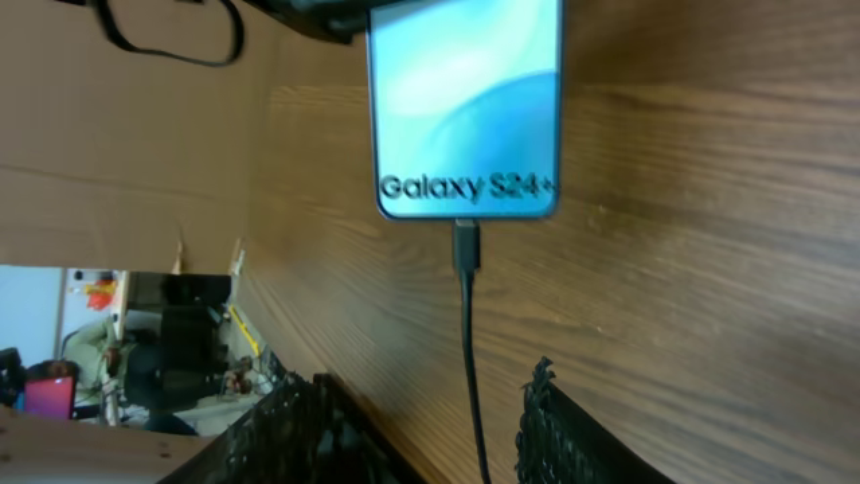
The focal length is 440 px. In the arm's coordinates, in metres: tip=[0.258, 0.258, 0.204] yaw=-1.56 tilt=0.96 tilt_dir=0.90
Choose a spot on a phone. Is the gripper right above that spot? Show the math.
Phone: pixel (465, 94)
Going straight down, the gripper lands at: (719, 335)
Gap right in the picture ≈ -0.039 m
Gap up in the picture ≈ 0.099 m
Picture right, in the arm's axes = (cos(yaw), sin(yaw)) = (cos(-1.56), sin(-1.56)) = (0.011, -1.000)
Picture up, in the arm's axes = (-sin(yaw), cos(yaw)) = (1.000, 0.011)
Move = gap right * picture right + gap up * picture up = -0.039 * (0.011, -1.000) + 0.099 * (1.000, 0.011) = (0.099, 0.040) m
Goal = tip + move = (0.258, 0.258) + (0.099, 0.040) = (0.357, 0.298) m
Length of the move = sqrt(0.099^2 + 0.040^2) = 0.107 m
Lined up (within 0.02 m)? 0.107 >= 0.02, so no
